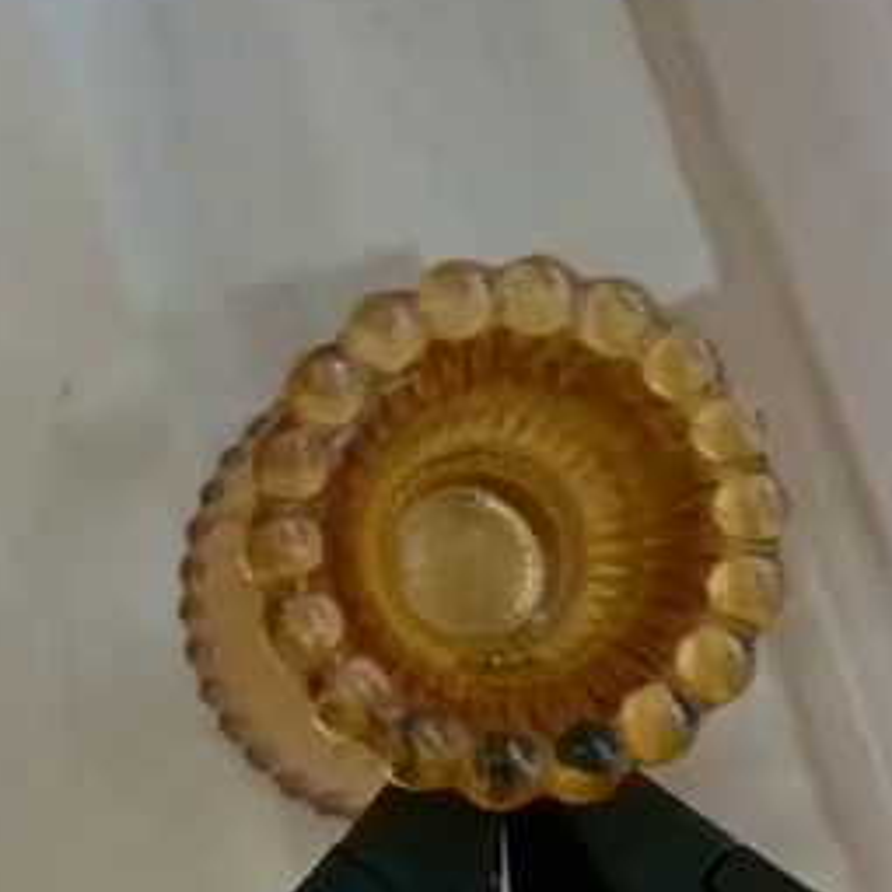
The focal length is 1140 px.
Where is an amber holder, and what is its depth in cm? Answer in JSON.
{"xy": [484, 578], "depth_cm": 9.3}
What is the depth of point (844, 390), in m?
0.17
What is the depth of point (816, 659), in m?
0.17
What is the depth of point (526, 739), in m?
0.08
